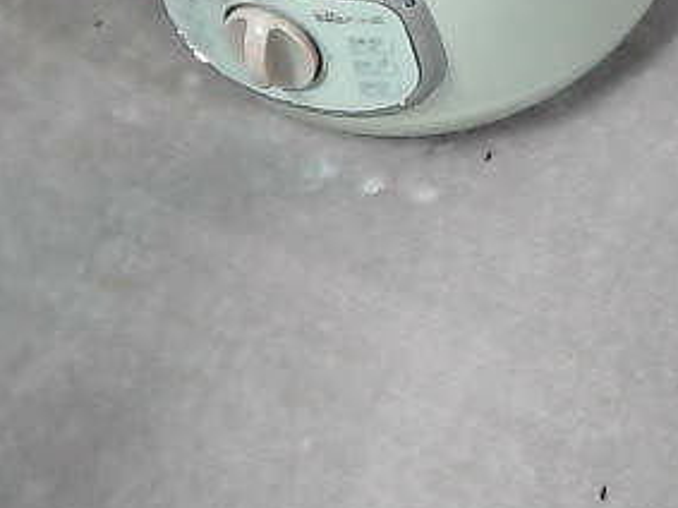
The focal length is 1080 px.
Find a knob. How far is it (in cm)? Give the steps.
Position in the image: (281, 58)
Edge pixels: (232, 9), (308, 85)
Apparent span = √((308 − 232)² + (85 − 9)²) = 107 px
Actual span ≈ 3.9 cm
Distance from the camera = focal length × actual span / apparent span = 1080 × 3.9 / 107 = 39.4 cm
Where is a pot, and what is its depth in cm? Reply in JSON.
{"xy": [434, 15], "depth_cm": 39.8}
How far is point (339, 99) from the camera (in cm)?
43.5
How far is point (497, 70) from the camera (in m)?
0.435
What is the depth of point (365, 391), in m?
0.449
